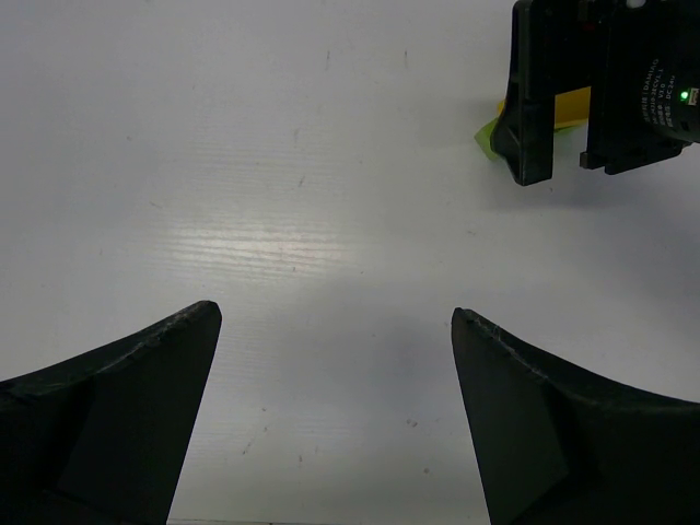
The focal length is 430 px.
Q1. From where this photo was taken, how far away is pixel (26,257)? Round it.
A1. about 33 centimetres

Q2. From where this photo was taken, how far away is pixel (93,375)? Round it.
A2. about 8 centimetres

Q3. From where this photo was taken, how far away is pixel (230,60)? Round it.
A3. about 34 centimetres

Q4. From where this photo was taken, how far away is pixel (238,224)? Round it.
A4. about 34 centimetres

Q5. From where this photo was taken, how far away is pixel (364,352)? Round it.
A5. about 34 centimetres

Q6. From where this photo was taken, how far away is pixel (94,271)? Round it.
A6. about 33 centimetres

